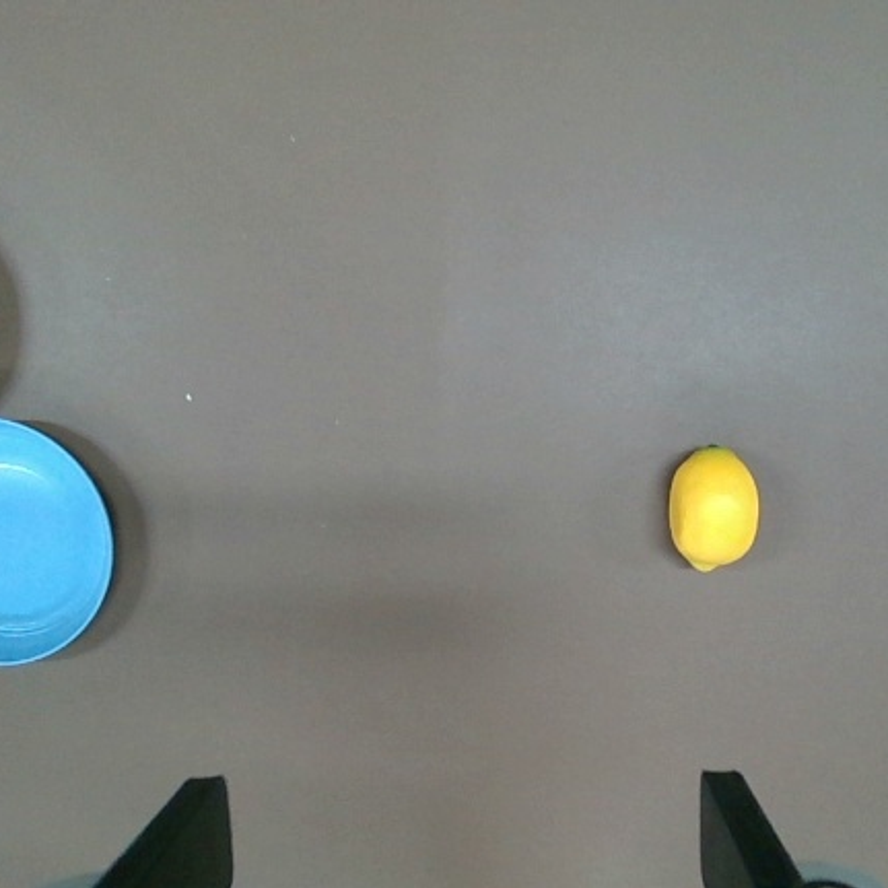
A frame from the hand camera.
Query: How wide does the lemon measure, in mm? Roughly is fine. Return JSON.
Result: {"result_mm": 60}
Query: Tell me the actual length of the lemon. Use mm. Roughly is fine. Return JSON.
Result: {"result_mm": 85}
